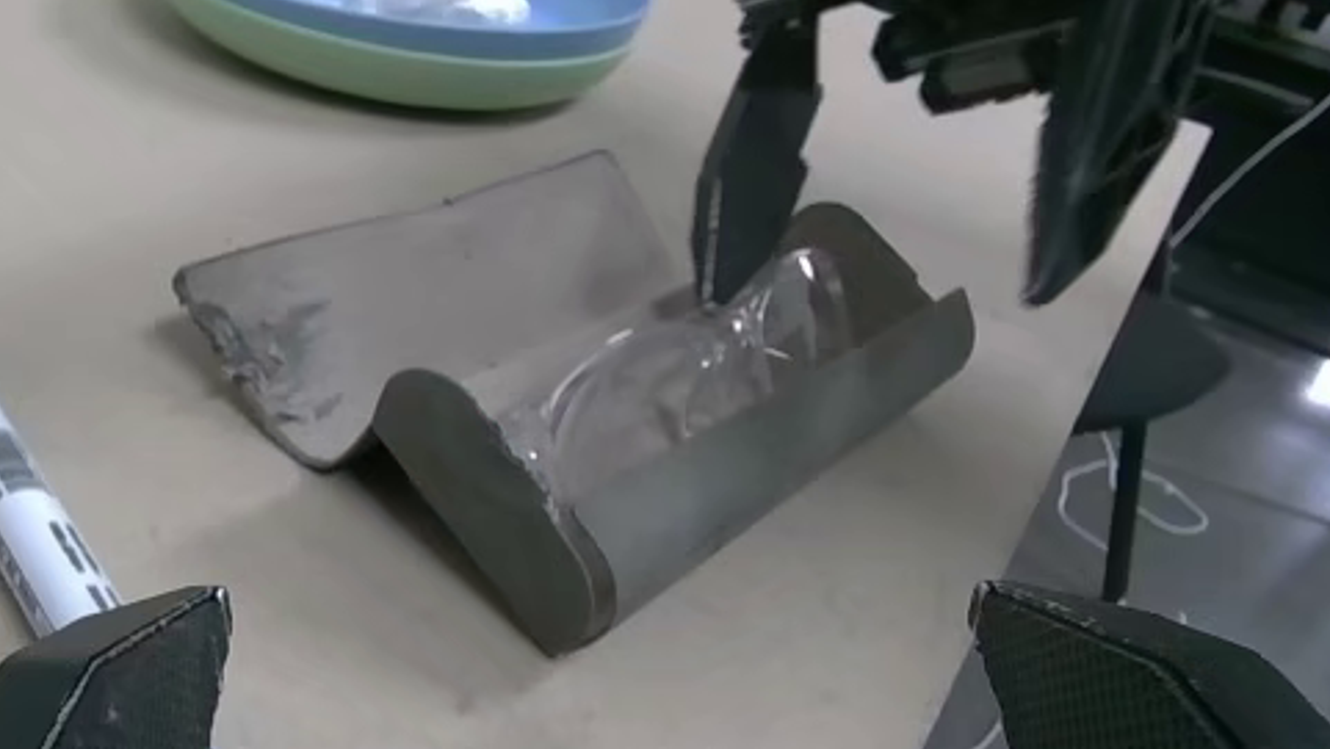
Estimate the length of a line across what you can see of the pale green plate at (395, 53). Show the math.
Actual size: about 12.1 cm
Edges: (179, 14), (585, 89)
Size in pixels = sqrt((585 - 179)^2 + (89 - 14)^2) = 413 px
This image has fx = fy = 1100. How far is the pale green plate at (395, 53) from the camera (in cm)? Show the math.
Depth = focal length * actual size / size in pixels = 1100 * 12.1 / 413 = 32.2 cm
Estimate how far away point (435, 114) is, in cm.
32.2
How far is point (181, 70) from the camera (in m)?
0.31
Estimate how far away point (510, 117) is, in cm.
33.3
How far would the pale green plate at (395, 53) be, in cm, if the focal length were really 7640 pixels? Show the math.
Depth = focal length * actual size / size in pixels = 7640 * 12.1 / 413 = 223.8 cm
